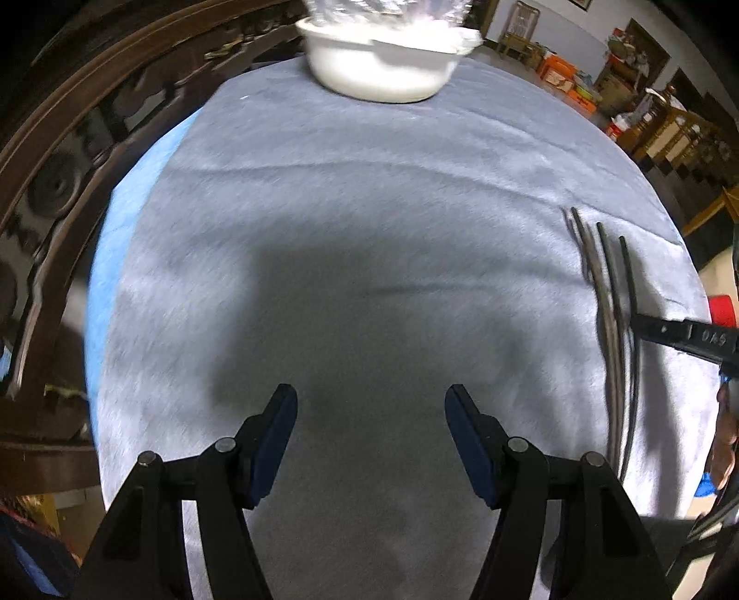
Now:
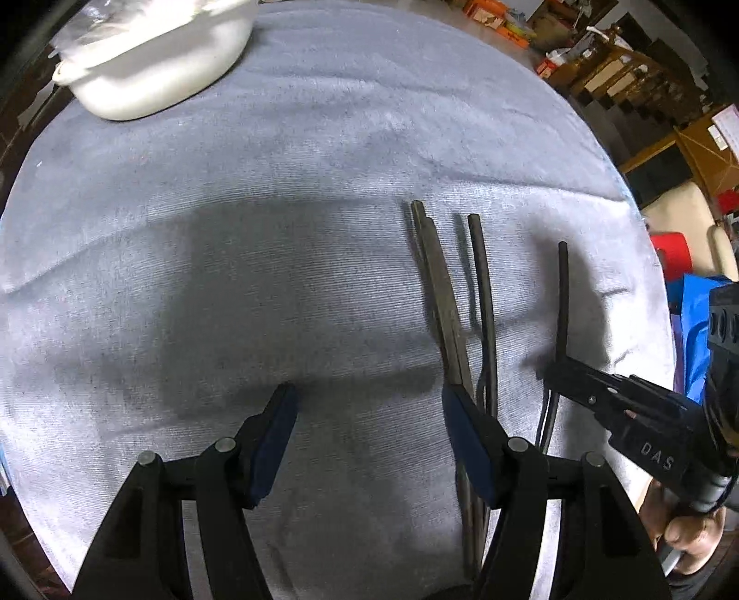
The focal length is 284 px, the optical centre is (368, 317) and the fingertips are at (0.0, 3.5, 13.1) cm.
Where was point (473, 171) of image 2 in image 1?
[590, 203]
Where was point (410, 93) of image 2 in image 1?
[549, 146]
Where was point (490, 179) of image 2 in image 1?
[600, 209]
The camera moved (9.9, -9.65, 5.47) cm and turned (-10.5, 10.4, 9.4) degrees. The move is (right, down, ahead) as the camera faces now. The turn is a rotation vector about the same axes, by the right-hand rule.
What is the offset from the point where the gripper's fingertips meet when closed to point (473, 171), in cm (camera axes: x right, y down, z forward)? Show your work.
Same point in image 1: (590, 203)
Lens distortion: too large to triangulate
Depth ≈ 17.2 cm
Right of the camera ≈ 7.4 cm
Down from the camera ≈ -10.4 cm
From the fingertips = (right, down, depth) - fingertips = (7.4, -10.4, 17.2) - (0.0, 3.5, 13.1) = (7.4, -13.9, 4.1) cm
If I closed now, would that point be between the fingertips? no
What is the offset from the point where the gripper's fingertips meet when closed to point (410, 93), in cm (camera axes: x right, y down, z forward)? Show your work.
Same point in image 1: (549, 146)
Lens distortion: too large to triangulate
Depth ≈ 17.6 cm
Right of the camera ≈ 3.4 cm
Down from the camera ≈ -18.3 cm
From the fingertips = (right, down, depth) - fingertips = (3.4, -18.3, 17.6) - (0.0, 3.5, 13.1) = (3.4, -21.8, 4.5) cm
If I closed now, would that point be between the fingertips? no
